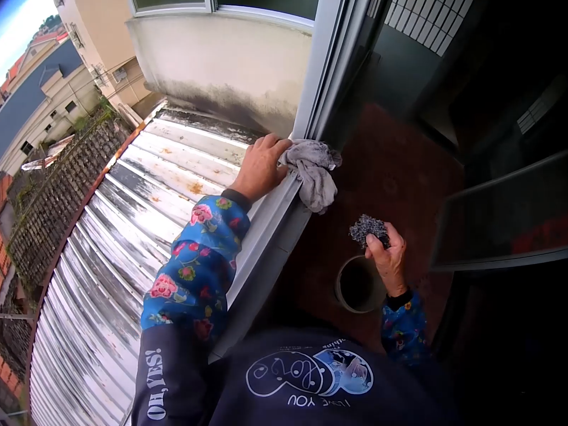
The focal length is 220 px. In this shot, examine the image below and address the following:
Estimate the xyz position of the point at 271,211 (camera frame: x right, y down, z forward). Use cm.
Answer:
(-2.7, -0.3, 48.5)

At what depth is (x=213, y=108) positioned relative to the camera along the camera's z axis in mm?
1724

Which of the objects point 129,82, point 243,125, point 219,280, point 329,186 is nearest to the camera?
point 219,280

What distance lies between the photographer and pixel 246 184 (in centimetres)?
35.0

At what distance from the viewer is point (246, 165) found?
0.378 meters

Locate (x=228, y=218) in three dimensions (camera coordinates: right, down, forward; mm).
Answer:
(-79, 7, 304)

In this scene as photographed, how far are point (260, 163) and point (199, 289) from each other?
0.224 m

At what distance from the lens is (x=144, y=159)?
1.803 metres

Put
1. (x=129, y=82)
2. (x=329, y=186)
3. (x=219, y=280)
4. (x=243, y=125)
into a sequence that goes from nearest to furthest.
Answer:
(x=219, y=280) → (x=329, y=186) → (x=243, y=125) → (x=129, y=82)

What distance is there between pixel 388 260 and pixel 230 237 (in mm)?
265

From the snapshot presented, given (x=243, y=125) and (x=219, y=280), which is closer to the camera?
(x=219, y=280)

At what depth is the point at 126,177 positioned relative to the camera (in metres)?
1.734

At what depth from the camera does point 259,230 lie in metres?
0.467

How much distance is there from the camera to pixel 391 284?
1.129ft

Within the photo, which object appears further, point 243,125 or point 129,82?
point 129,82

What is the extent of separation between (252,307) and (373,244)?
0.276m

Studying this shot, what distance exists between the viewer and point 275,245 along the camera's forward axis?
0.464 metres

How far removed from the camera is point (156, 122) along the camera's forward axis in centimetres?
198.2

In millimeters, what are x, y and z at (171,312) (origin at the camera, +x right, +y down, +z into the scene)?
(-130, 117, 214)

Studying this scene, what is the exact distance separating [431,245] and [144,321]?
1.793 metres

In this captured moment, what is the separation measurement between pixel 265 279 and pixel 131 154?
2202 mm

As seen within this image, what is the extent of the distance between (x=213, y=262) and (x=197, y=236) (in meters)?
0.043
